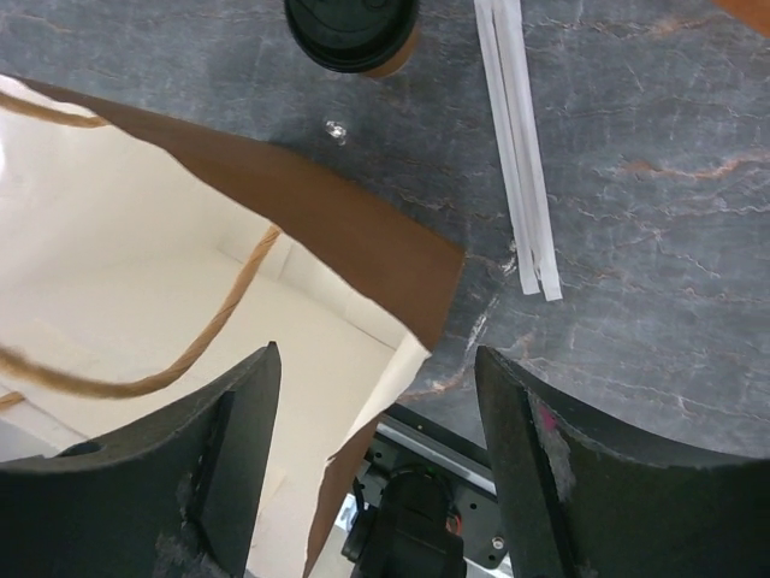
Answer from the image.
With the gripper as reference, the black lid sits to the left.
